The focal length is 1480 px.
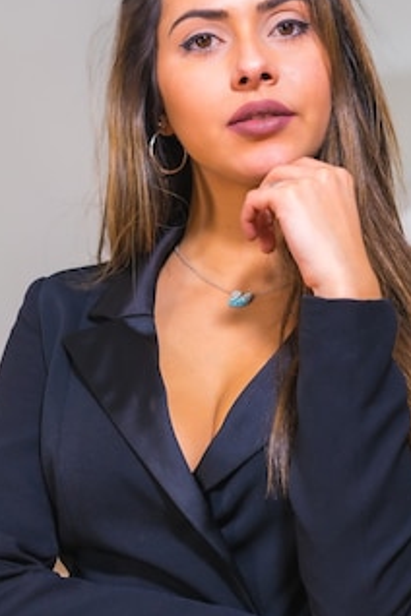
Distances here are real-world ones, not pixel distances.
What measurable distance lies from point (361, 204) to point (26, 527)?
1.31 feet

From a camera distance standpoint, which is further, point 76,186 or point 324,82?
point 76,186

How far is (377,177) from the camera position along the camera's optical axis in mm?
1322

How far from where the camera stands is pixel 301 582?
1.21m

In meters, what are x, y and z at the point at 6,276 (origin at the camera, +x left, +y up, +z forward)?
(0.57, 0.09, 4.27)

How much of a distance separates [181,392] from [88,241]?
2.94 m

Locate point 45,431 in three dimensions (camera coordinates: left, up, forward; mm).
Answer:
(138, -106, 1281)

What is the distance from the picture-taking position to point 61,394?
1300 mm

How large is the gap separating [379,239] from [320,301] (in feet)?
0.59

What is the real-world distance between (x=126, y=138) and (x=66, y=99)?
114 inches

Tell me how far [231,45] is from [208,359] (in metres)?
0.28

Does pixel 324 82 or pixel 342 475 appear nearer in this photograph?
pixel 342 475

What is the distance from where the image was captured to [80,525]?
1.25 m

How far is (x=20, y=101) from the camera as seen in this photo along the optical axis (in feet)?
14.1

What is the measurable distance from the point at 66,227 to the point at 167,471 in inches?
121

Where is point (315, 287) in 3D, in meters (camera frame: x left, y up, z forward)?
(-0.08, 0.02, 1.15)

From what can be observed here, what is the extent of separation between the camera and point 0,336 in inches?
168

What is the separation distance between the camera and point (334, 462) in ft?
3.53

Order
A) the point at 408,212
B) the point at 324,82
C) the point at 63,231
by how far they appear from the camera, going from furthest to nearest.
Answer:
the point at 63,231
the point at 408,212
the point at 324,82

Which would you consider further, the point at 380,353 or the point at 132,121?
the point at 132,121

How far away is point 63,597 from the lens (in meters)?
1.19

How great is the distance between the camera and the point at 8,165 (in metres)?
4.29

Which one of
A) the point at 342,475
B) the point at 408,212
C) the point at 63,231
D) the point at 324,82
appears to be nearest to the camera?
the point at 342,475
